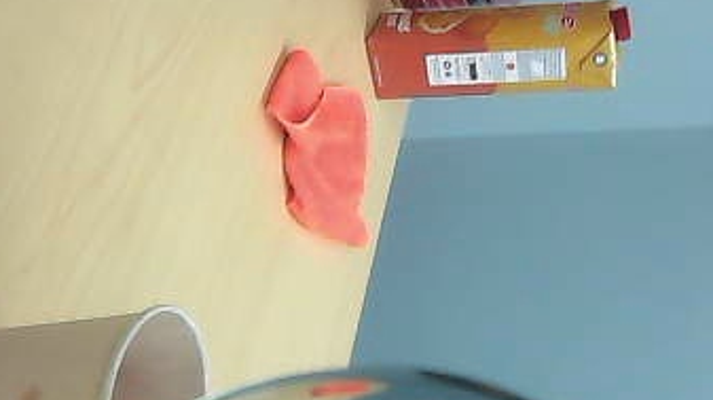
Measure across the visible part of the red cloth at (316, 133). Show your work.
True size ≈ 12.7 cm
Edges: (315, 64), (318, 231)
Size in pixels = sqrt((318 - 315)^2 + (231 - 64)^2) = 167 px
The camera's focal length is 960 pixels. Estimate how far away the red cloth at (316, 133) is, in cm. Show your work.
Depth = focal length * true size / size in pixels = 960 * 12.7 / 167 = 73.0 cm
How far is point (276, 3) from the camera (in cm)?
69.8
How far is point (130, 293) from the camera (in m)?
0.509
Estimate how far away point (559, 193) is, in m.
2.431
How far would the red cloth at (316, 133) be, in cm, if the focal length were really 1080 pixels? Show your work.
Depth = focal length * true size / size in pixels = 1080 * 12.7 / 167 = 82.1 cm
